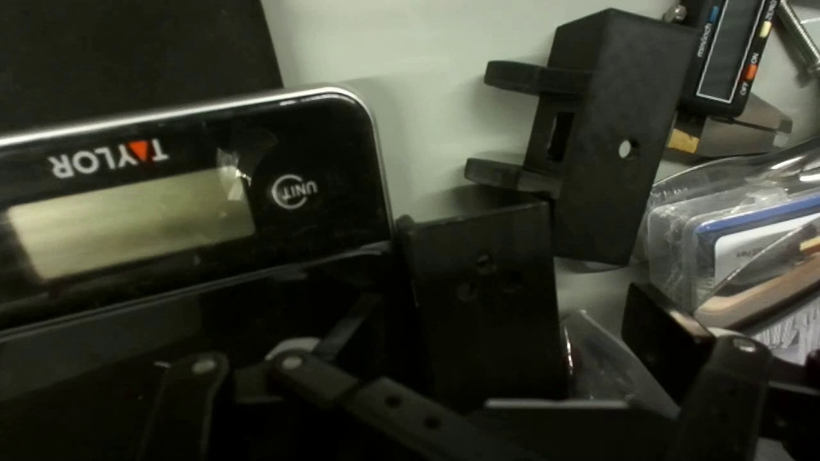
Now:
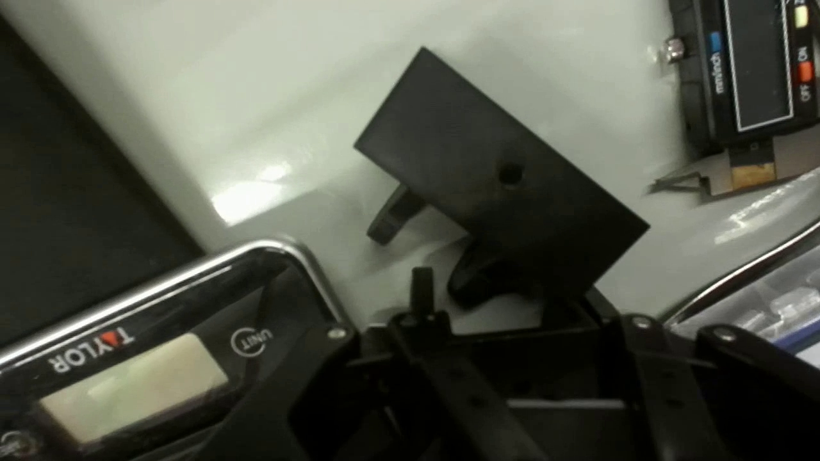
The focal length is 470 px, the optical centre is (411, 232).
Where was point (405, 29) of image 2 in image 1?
out of view
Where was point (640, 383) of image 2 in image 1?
on the gripper
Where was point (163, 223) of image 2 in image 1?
[258, 56]
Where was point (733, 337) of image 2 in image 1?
on the gripper
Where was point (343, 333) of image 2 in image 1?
on the gripper
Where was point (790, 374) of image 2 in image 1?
on the gripper
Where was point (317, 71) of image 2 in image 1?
out of view
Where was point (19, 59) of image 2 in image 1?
out of view
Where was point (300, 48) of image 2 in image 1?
out of view
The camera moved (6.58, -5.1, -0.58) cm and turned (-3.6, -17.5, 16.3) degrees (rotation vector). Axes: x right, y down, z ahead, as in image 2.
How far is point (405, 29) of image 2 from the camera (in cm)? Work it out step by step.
In image 1: out of view, so can't triangulate
Depth by eye ≈ 14.8 cm
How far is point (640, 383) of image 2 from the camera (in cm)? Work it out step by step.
In image 1: it moves with the camera, so can't triangulate
Depth by eye ≈ 9.3 cm
